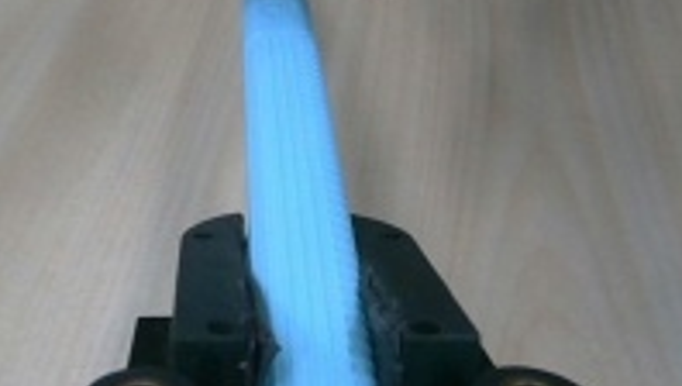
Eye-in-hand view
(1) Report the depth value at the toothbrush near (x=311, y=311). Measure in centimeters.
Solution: about 8.5cm
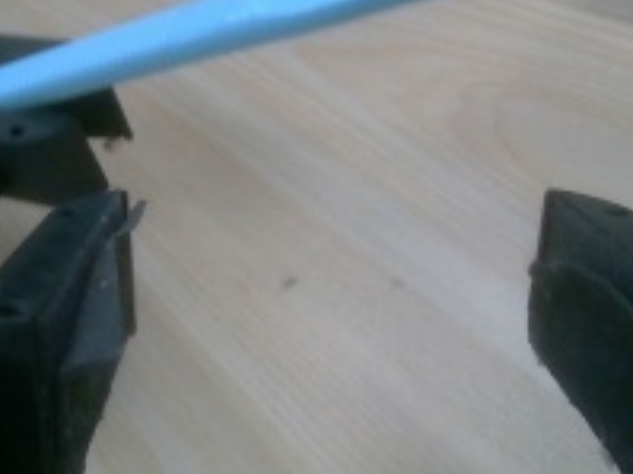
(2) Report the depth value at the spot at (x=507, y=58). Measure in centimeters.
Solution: about 23.6cm
